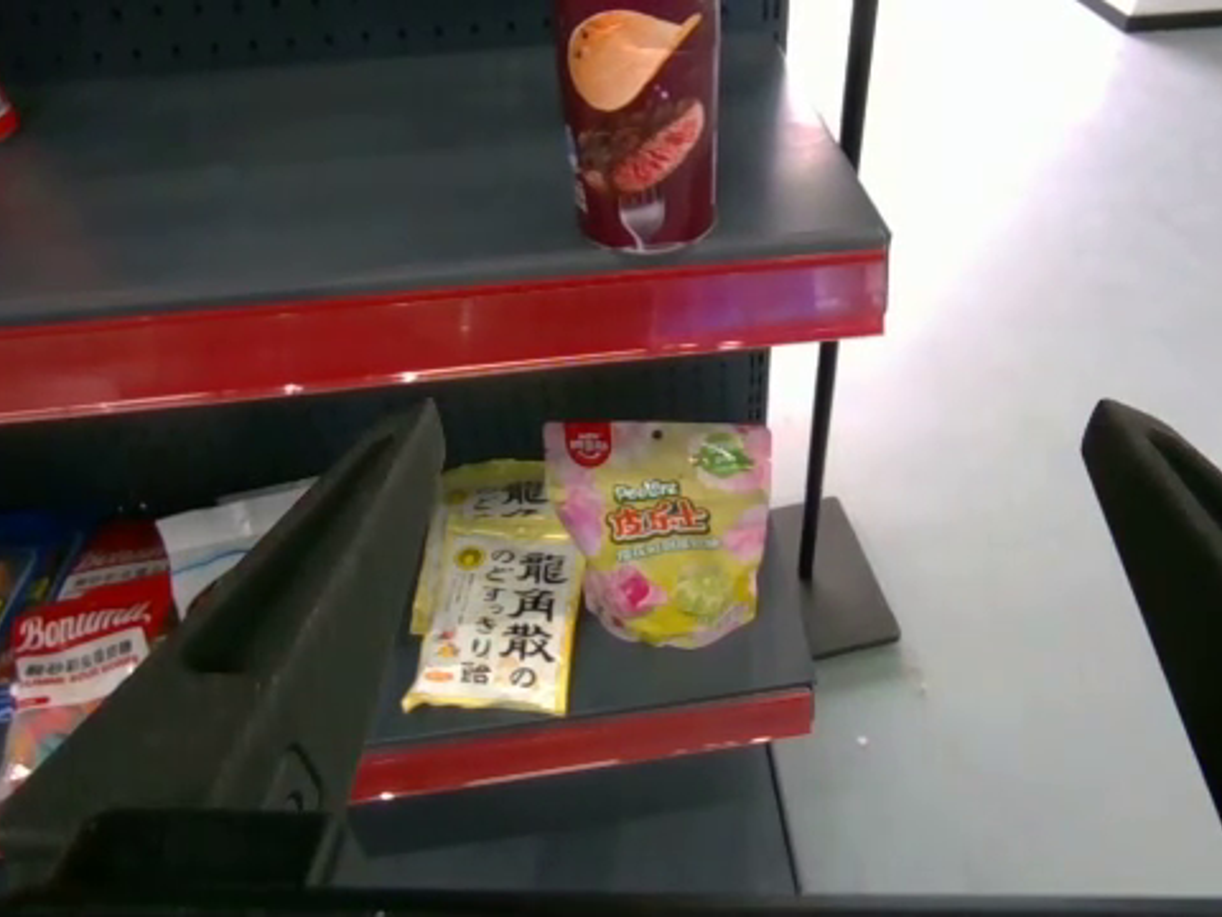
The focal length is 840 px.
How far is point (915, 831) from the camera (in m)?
1.164
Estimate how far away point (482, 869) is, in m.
0.977
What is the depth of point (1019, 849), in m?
1.145
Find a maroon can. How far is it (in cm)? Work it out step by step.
Pixel: (637, 47)
Edge pixels: (568, 126), (716, 126)
Span in the image = 716 - 568 = 148 px
Physical span ~ 6.2 cm
Distance from the camera = focal length * physical span / span in the image = 840 * 6.2 / 148 = 35.2 cm
